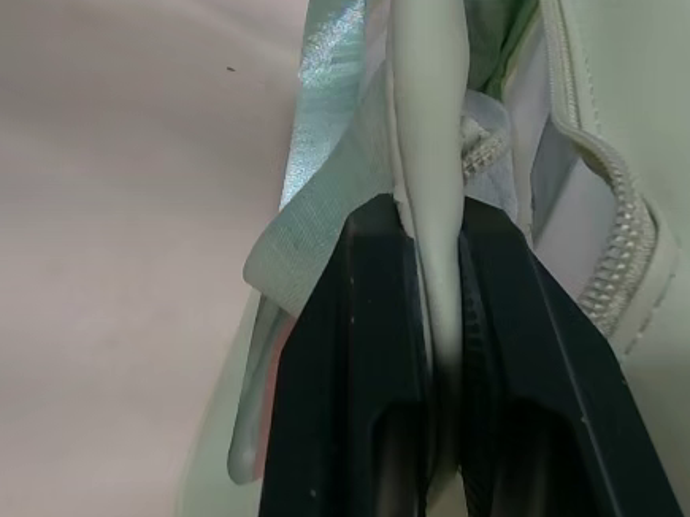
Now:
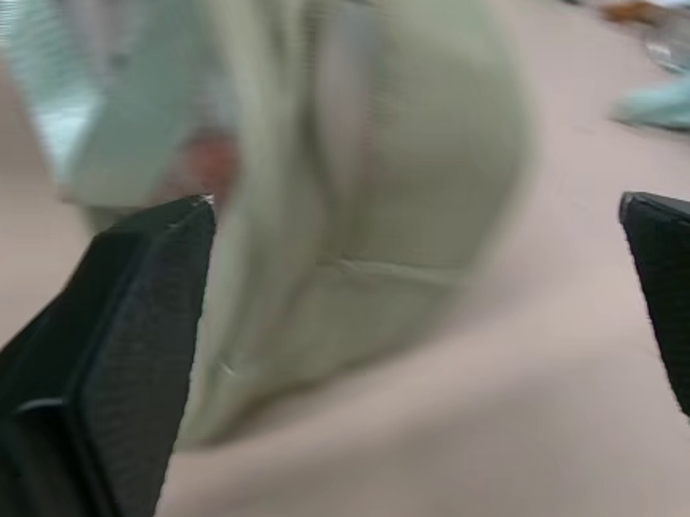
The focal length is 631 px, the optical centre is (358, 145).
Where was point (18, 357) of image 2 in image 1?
on the gripper
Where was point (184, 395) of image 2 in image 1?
on the gripper
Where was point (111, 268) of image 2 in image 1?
on the gripper
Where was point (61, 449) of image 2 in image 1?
on the gripper
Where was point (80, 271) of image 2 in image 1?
on the gripper
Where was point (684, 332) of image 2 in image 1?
on the gripper
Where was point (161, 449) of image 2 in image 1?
on the gripper
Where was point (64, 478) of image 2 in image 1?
on the gripper
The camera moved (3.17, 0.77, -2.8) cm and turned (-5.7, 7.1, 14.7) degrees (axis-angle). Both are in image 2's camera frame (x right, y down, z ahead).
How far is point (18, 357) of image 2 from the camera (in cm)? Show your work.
In image 1: it moves with the camera, so can't triangulate
Depth ≈ 6.1 cm
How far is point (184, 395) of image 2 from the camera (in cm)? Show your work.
In image 1: it moves with the camera, so can't triangulate
Depth ≈ 8.4 cm
